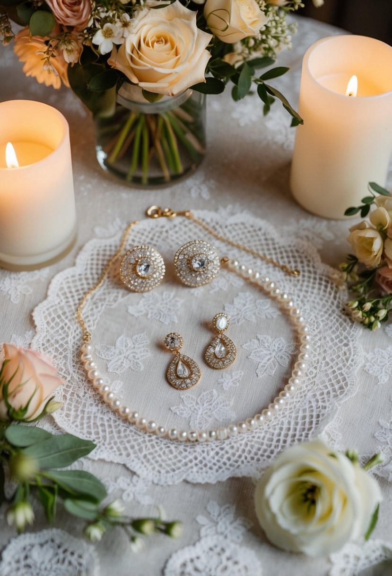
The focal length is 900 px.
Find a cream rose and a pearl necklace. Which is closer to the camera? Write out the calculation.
Cream rose: pixel (314, 499), depth ~ 55.6 cm
Pearl necklace: pixel (221, 429), depth ~ 62.3 cm
Compare the depths: 55.6 < 62.3
Answer: cream rose
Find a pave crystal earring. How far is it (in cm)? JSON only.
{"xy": [180, 365], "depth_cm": 65.1}
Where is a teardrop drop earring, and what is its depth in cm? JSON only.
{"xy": [221, 344], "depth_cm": 66.2}
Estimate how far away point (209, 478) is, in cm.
60.4
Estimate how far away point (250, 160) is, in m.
0.78
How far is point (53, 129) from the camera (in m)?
0.67
